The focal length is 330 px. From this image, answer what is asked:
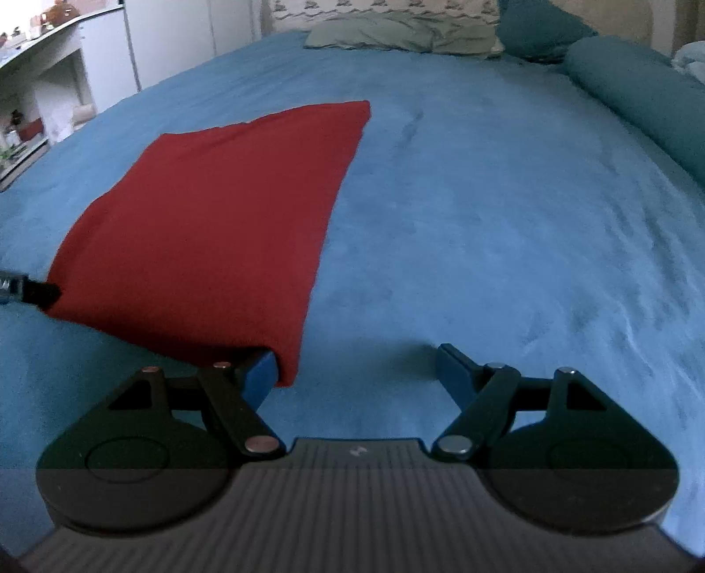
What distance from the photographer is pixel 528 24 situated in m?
0.751

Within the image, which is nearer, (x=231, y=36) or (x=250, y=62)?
(x=250, y=62)

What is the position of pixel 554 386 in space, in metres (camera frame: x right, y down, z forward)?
(0.054, 0.029, 0.076)

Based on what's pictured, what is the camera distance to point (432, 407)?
0.448ft

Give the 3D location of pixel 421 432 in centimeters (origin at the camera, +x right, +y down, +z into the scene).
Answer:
(2.7, 6.5, 13.0)

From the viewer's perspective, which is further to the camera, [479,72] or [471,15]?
[471,15]

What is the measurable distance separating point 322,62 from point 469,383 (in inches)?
27.12

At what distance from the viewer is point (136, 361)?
5.43 inches

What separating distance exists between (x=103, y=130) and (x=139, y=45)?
659mm

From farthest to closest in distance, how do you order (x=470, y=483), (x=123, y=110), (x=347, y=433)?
(x=123, y=110) > (x=347, y=433) > (x=470, y=483)

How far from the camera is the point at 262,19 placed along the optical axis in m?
1.138

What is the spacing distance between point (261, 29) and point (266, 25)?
43mm

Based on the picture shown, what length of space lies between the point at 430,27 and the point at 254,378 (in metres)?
1.042

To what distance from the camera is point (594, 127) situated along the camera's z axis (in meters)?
0.342

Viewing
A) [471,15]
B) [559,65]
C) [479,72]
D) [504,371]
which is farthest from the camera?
[471,15]

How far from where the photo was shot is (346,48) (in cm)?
75.3

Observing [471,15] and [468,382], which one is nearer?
[468,382]

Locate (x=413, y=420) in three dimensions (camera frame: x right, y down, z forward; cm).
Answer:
(2.4, 6.0, 13.4)

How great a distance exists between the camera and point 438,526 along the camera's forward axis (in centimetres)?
3.8

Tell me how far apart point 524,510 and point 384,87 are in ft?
1.531

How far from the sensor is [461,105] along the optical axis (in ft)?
1.132

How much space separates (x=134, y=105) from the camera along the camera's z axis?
421 mm

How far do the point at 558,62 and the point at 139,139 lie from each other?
1.206 meters
